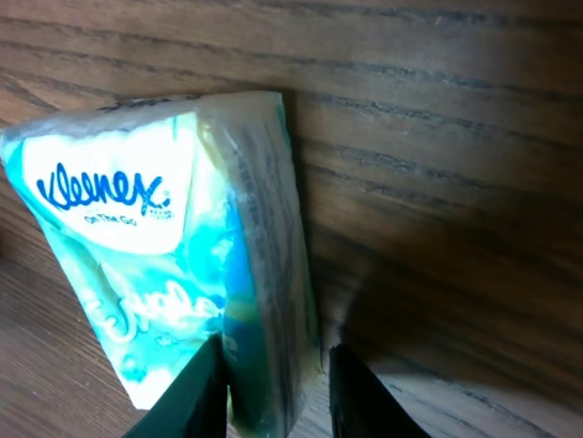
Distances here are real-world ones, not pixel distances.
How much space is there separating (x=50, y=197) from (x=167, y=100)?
1.17 inches

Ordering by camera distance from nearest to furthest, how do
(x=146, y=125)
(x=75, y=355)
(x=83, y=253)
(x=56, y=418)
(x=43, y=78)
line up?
(x=146, y=125)
(x=83, y=253)
(x=43, y=78)
(x=75, y=355)
(x=56, y=418)

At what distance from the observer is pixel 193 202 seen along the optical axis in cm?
6.5

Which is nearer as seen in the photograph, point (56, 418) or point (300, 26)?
point (300, 26)

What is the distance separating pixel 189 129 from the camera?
0.061m

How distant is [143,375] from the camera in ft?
0.315

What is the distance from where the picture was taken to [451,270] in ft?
0.256

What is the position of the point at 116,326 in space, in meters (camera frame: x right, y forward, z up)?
(-0.040, 0.091, -0.024)

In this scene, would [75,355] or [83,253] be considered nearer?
[83,253]

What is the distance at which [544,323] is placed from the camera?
7.4cm

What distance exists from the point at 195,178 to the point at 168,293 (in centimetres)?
2.8

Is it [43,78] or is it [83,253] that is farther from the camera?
[43,78]

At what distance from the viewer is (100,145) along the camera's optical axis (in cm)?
6.9

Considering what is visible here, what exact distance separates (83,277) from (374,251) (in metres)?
0.064

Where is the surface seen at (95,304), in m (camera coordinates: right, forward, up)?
(-0.044, 0.090, -0.019)

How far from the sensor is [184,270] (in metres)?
0.073

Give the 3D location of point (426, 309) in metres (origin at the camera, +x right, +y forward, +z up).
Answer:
(0.028, 0.084, -0.019)

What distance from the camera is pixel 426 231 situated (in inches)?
3.05

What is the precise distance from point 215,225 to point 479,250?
48 mm

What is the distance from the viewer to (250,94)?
73 mm

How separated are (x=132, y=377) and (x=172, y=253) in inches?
1.77

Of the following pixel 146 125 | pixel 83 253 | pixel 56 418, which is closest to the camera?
pixel 146 125
